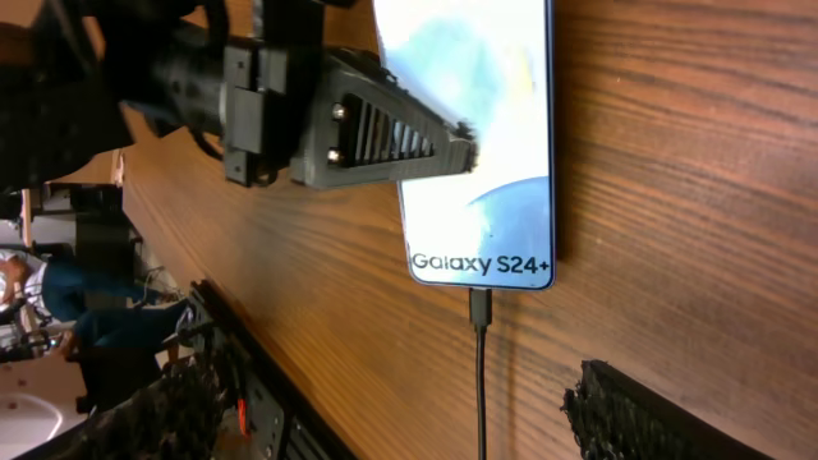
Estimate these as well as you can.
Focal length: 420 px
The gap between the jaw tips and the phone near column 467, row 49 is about 0.151 metres.
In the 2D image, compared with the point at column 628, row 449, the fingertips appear higher.
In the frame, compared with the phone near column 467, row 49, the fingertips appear lower.
